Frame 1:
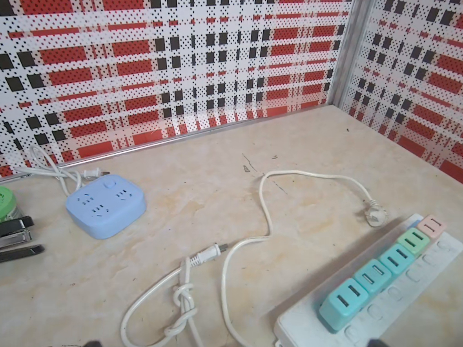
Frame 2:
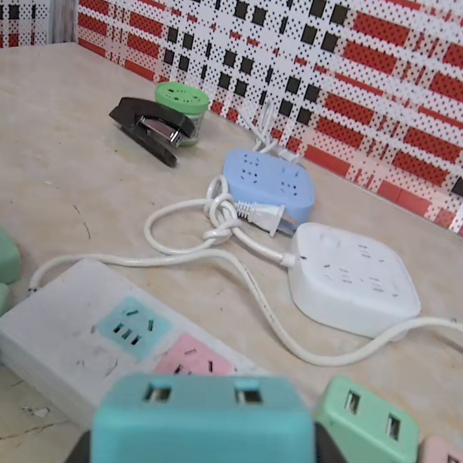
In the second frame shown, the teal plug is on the right.
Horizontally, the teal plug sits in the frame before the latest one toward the right.
